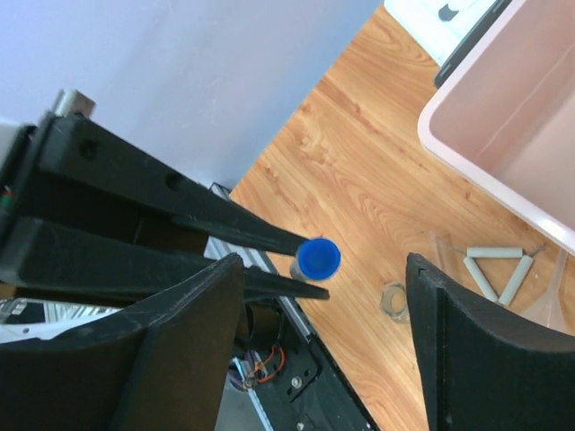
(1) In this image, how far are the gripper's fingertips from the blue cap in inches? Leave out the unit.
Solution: 1.3
